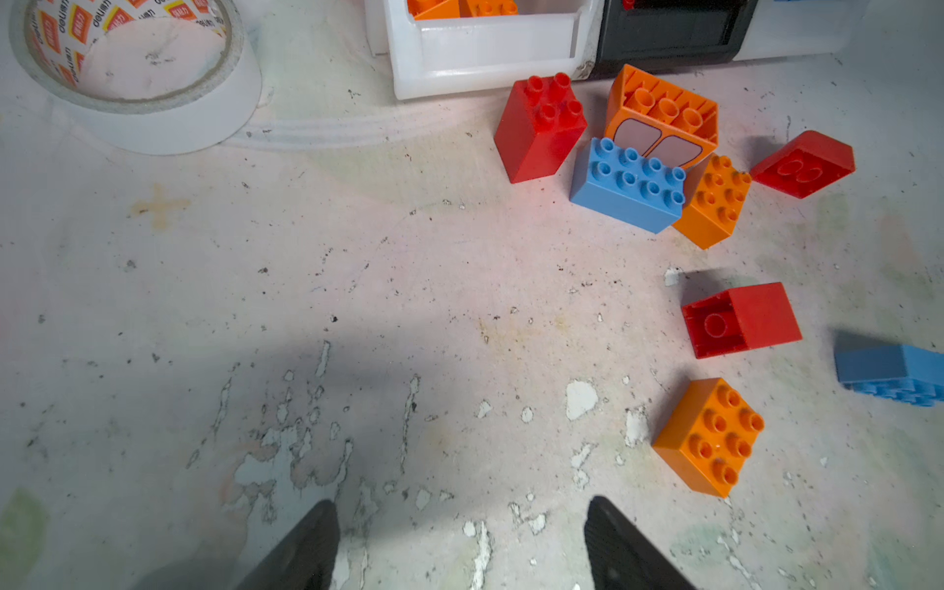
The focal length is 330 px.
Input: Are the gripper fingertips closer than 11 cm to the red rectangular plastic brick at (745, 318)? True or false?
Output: False
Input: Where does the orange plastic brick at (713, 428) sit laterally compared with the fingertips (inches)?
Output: 5.0 in to the right
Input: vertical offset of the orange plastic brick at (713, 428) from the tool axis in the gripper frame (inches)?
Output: 1.3 in down
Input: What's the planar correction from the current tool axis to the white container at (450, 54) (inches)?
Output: 0.2 in to the left; 4.9 in up
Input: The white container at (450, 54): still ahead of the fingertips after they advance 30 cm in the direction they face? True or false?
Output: False
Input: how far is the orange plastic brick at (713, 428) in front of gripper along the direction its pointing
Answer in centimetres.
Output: 6.2 cm
